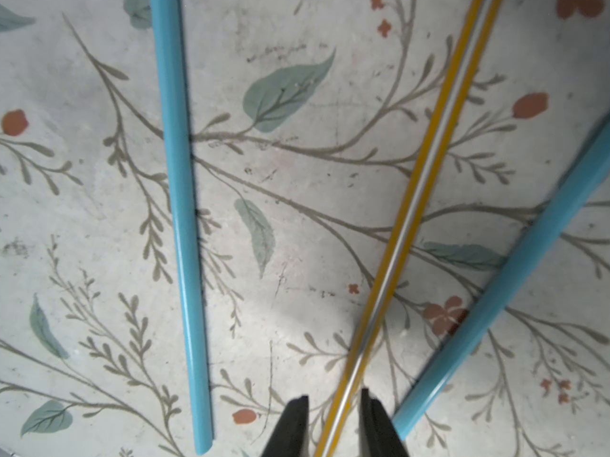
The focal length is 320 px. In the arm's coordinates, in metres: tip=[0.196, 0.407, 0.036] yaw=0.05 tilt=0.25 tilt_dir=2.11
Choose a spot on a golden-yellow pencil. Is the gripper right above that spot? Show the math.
Golden-yellow pencil: pixel (417, 212)
Spot straight below the gripper: (347, 359)
Gap right in the picture ~ 0.023 m
Gap up in the picture ~ 0.054 m
Picture right, in the arm's axes = (cos(yaw), sin(yaw)) = (cos(0.05), sin(0.05)) = (0.999, 0.050)
Picture up, in the arm's axes = (-sin(yaw), cos(yaw)) = (-0.050, 0.999)
Move = gap right * picture right + gap up * picture up = 0.023 * (0.999, 0.050) + 0.054 * (-0.050, 0.999) = (0.020, 0.055) m
Target = tip + move = (0.196, 0.407) + (0.020, 0.055) = (0.216, 0.462) m
Distance to move = sqrt(0.020**2 + 0.055**2) = 0.059 m
Lined up (within 0.02 m)? 0.059 >= 0.02, so no
